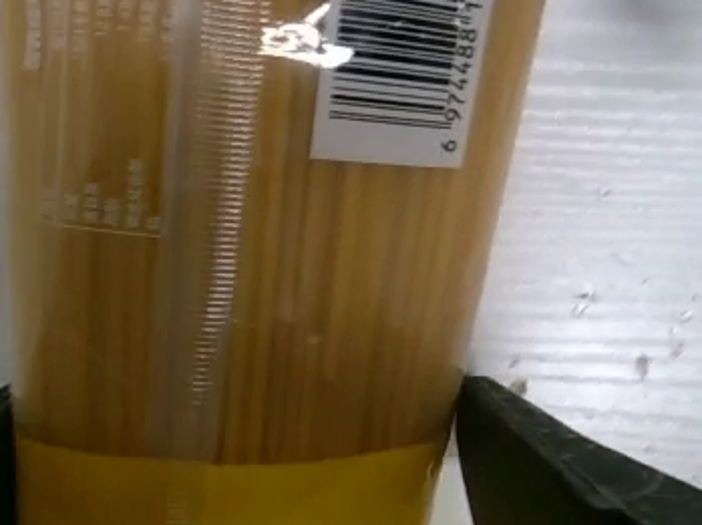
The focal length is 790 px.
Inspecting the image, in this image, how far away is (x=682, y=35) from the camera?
0.435 ft

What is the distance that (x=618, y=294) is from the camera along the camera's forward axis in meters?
0.145

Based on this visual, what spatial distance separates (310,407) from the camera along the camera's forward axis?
113 millimetres

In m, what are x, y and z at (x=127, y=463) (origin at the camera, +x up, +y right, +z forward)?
(-0.029, -0.032, 0.108)

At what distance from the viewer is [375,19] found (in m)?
0.102

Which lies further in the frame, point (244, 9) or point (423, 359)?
point (423, 359)

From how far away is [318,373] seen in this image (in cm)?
11.1

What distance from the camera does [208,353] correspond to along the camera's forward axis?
10.6cm

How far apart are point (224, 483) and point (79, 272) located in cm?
3.7

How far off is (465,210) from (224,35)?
0.135ft

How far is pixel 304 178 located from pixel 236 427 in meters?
0.036

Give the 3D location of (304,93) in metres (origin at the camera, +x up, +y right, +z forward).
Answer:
(0.021, -0.006, 0.101)

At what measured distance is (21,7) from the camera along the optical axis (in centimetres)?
10.3

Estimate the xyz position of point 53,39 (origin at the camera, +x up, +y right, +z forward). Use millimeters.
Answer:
(29, -39, 101)

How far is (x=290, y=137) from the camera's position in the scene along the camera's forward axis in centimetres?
10.2

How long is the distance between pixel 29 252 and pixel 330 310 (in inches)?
1.72

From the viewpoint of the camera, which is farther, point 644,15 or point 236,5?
point 644,15

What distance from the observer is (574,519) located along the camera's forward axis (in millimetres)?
93

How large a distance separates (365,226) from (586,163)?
5.0cm

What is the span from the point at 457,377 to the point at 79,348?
6.1 centimetres
